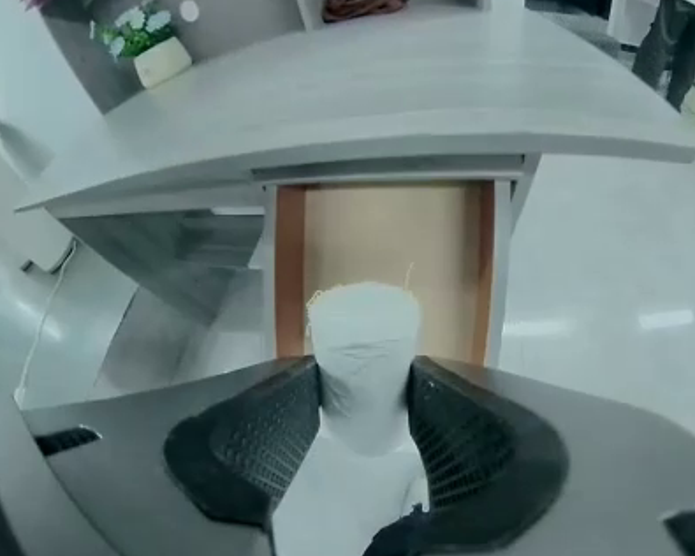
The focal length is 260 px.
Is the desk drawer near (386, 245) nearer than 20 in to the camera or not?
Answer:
Yes
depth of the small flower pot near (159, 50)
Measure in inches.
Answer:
~14.1 in
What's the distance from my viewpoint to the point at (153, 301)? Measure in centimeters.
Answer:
~78.0 cm
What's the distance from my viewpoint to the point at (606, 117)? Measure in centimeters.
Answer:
~7.8 cm
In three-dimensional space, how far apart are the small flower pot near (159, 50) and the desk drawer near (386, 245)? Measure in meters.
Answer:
~0.608 m
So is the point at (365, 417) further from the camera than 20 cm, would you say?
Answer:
No
